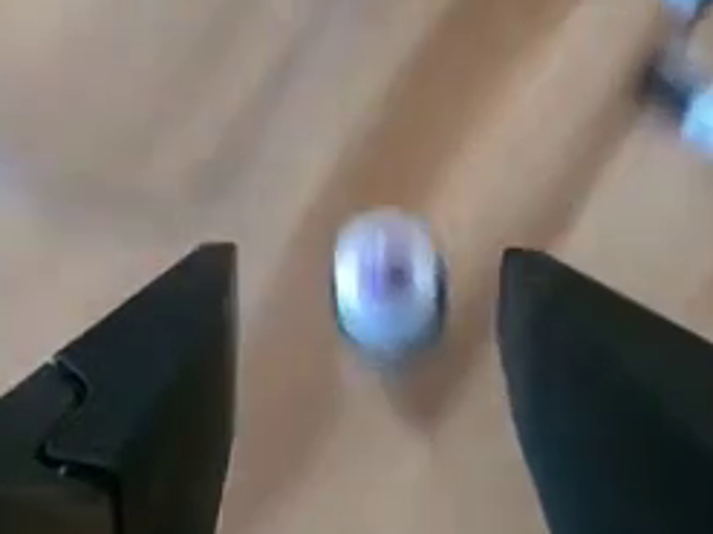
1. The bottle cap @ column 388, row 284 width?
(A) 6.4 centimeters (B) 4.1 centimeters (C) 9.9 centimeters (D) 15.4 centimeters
(B) 4.1 centimeters
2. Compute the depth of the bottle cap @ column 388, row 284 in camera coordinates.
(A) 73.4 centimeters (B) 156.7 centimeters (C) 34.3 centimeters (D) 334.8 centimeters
(C) 34.3 centimeters
